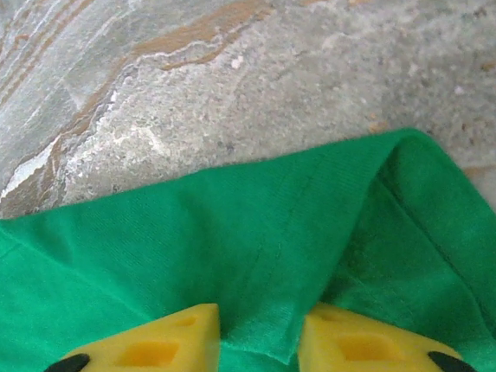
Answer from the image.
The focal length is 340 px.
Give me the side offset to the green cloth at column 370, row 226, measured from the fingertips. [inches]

Right by 1.1 inches.

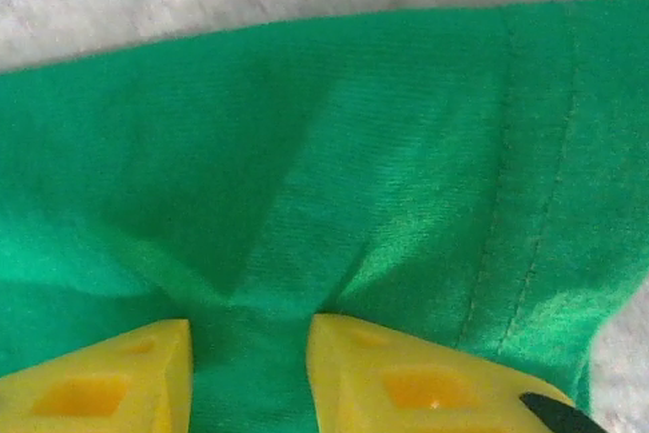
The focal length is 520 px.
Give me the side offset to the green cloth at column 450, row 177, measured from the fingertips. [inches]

Right by 1.1 inches.

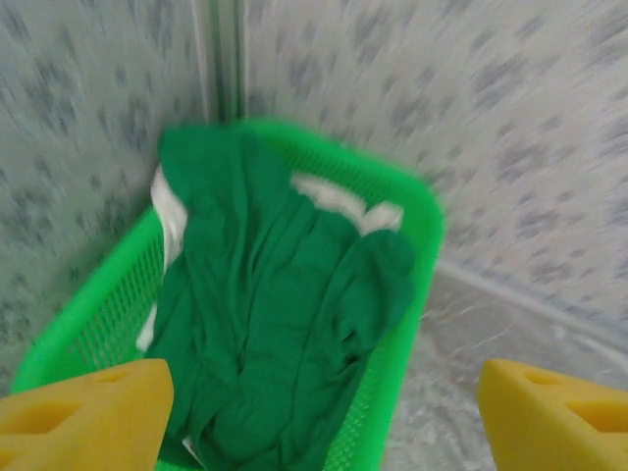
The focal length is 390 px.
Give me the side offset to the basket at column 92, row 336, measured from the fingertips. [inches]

Left by 7.5 inches.

